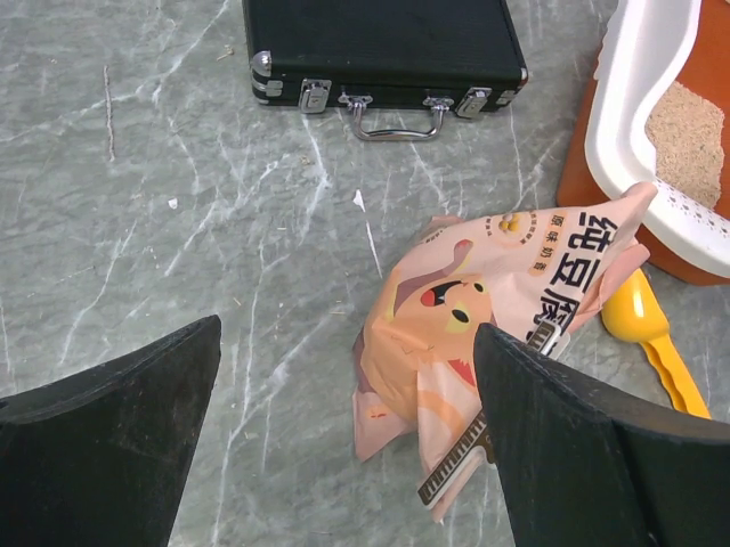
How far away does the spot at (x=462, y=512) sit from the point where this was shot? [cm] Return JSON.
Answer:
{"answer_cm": 39.5}
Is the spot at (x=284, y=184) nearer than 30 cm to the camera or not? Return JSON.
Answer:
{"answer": false}
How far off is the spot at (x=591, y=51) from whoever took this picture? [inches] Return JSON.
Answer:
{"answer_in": 24.7}
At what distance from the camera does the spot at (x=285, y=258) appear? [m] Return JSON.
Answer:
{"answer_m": 0.419}
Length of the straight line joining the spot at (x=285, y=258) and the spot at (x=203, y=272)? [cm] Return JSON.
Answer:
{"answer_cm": 7.4}
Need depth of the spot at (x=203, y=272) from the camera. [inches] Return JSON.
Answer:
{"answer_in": 15.5}
